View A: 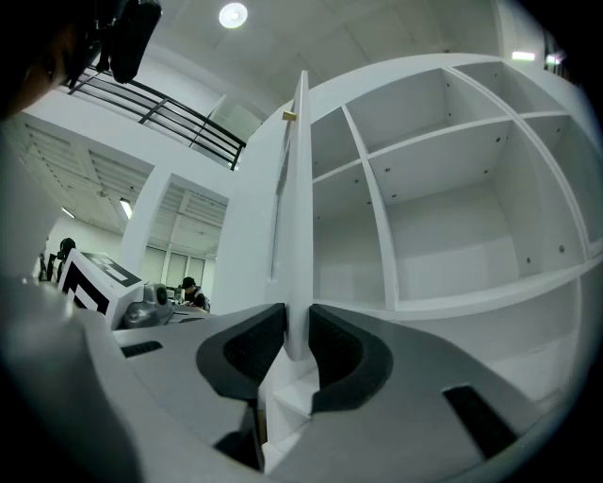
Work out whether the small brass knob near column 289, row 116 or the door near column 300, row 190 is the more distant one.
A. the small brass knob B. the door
A
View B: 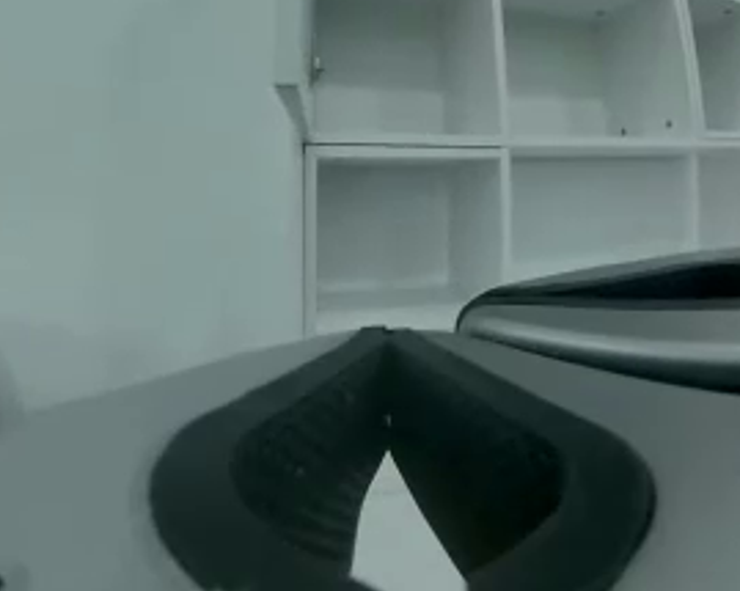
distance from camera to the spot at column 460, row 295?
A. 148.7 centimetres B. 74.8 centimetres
B
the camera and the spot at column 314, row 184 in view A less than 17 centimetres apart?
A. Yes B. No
B
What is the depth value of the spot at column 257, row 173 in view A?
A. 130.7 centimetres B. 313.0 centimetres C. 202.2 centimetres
A
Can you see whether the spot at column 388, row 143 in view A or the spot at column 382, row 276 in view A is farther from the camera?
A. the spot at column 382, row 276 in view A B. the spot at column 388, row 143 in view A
B
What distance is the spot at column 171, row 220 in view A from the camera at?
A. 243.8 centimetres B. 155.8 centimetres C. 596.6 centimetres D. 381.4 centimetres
A
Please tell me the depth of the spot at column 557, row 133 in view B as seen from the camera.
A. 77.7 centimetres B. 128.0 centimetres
A
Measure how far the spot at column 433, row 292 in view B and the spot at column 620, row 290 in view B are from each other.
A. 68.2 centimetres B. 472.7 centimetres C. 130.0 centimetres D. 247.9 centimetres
A
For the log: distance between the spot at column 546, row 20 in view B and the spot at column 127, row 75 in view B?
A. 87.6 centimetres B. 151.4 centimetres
A
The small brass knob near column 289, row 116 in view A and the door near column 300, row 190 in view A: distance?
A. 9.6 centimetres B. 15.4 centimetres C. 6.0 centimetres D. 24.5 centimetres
B
